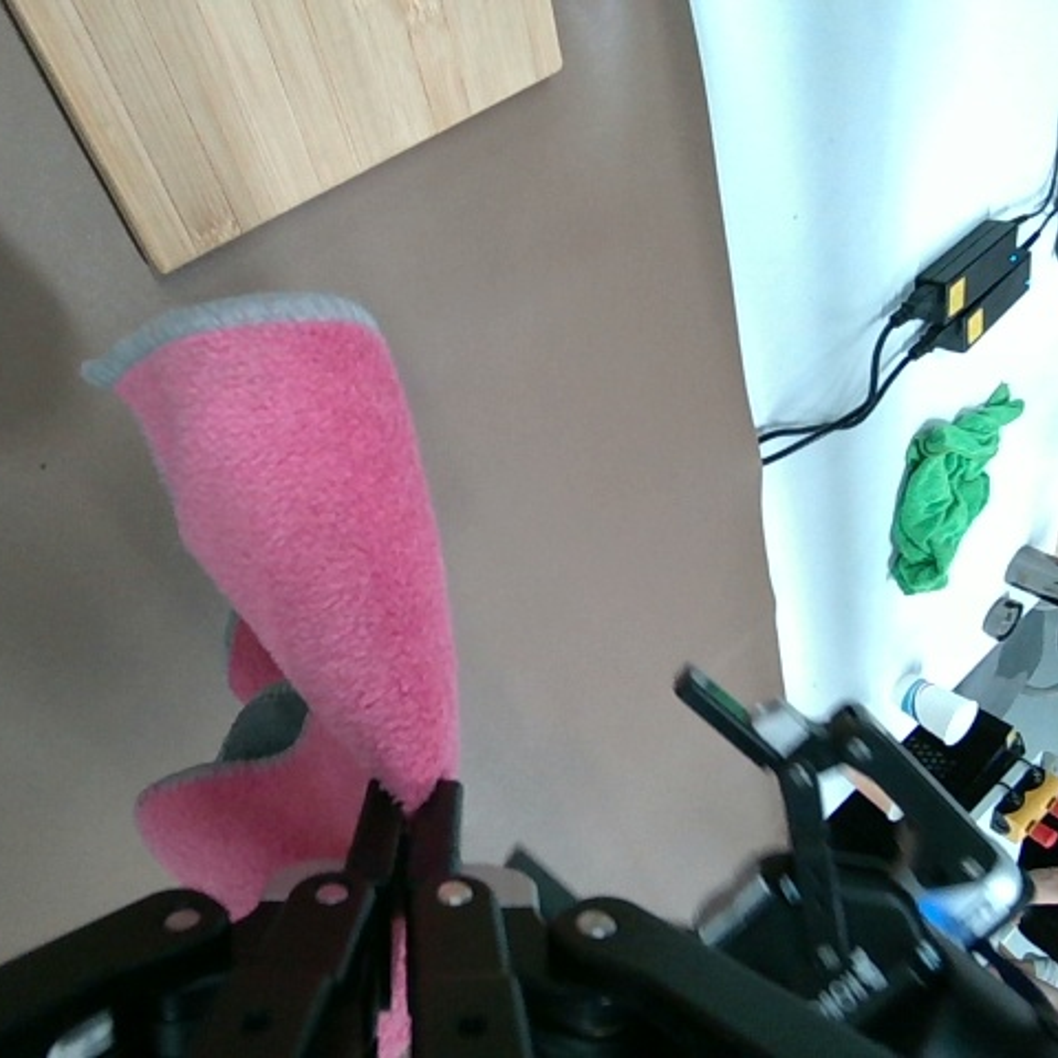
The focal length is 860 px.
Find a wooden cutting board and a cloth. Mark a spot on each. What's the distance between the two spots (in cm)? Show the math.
Wooden cutting board: at (219, 111), depth ≈ 36.4 cm
Cloth: at (948, 483), depth ≈ 92.9 cm
Offset across the image ≈ 64.5 cm
Depth offset = 92.9 - 36.4 = 56.5 cm
Straight-line distance = √(offset across the image² + depth offset²) = √(64.5² + 56.5²) = 85.7 cm
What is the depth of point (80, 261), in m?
0.366
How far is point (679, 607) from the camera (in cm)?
74.8
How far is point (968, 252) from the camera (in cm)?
76.5
